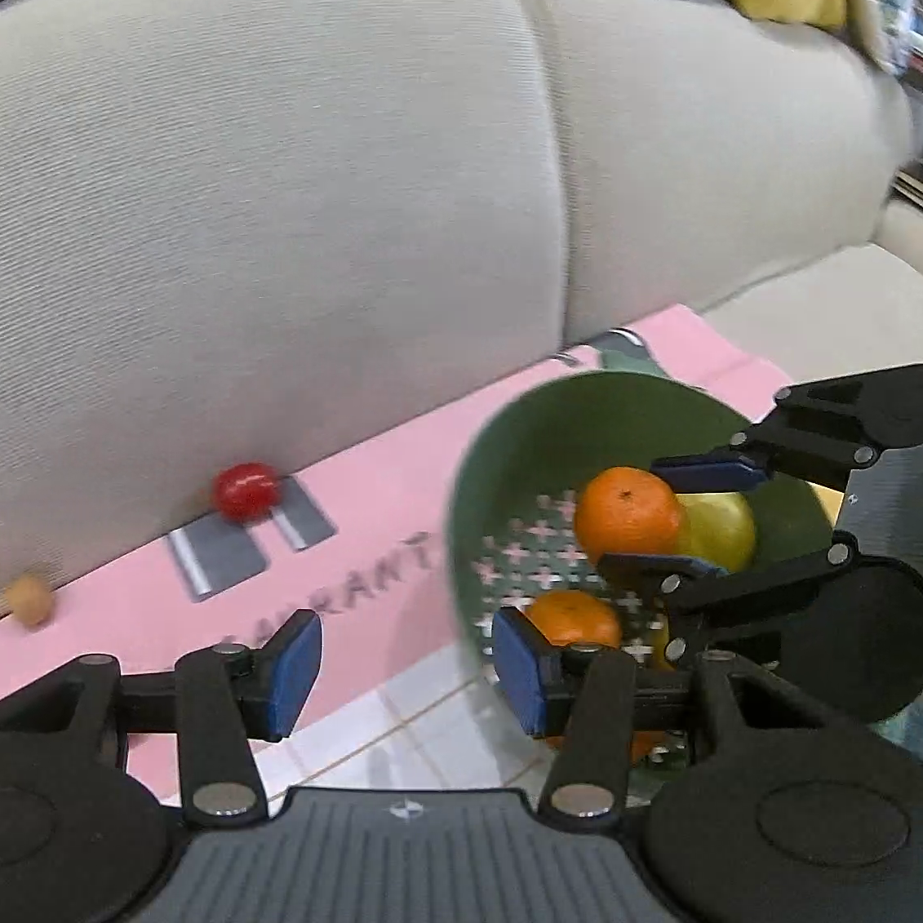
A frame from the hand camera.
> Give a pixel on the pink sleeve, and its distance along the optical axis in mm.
Not visible
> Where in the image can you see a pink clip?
Pink clip not found
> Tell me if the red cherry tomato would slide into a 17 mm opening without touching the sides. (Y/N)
N
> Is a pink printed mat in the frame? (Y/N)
Y
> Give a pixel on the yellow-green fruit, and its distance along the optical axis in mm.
721,532, 247 mm
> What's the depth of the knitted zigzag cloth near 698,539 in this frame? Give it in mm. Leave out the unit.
Can't see any knitted zigzag cloth
